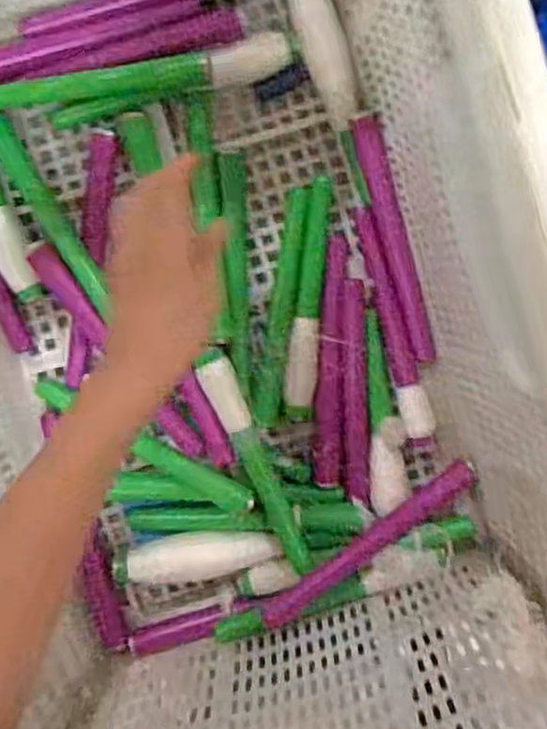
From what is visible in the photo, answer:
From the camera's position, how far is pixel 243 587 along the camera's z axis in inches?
24.74

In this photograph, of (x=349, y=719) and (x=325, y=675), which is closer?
(x=349, y=719)

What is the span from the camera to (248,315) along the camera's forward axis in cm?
60.5

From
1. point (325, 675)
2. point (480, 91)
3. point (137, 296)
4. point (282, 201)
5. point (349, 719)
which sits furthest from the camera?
point (282, 201)

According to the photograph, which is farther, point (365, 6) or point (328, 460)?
point (328, 460)

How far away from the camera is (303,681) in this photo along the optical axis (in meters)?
0.553

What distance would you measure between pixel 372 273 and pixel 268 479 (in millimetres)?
188

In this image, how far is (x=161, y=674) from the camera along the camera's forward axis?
0.594 metres

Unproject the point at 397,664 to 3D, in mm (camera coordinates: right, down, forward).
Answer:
(89, 212, 528)

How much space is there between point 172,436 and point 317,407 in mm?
123

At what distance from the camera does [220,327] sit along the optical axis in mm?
591

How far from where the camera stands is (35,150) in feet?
1.966

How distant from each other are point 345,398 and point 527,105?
32.7 cm

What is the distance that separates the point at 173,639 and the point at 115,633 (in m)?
0.048

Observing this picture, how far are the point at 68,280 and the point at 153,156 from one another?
120mm

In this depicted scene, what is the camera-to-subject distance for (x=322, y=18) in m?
0.562

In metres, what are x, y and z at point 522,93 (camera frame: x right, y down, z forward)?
(0.112, -0.121, 0.318)

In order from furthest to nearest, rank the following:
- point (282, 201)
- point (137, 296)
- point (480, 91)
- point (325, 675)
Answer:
point (282, 201) > point (325, 675) > point (137, 296) > point (480, 91)

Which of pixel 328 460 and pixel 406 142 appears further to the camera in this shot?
pixel 328 460

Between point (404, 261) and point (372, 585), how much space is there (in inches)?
10.31

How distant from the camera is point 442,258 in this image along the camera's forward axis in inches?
22.52

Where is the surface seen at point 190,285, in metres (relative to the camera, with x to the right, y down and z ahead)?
(-0.048, -0.047, 0.434)

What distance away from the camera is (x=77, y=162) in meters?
0.607
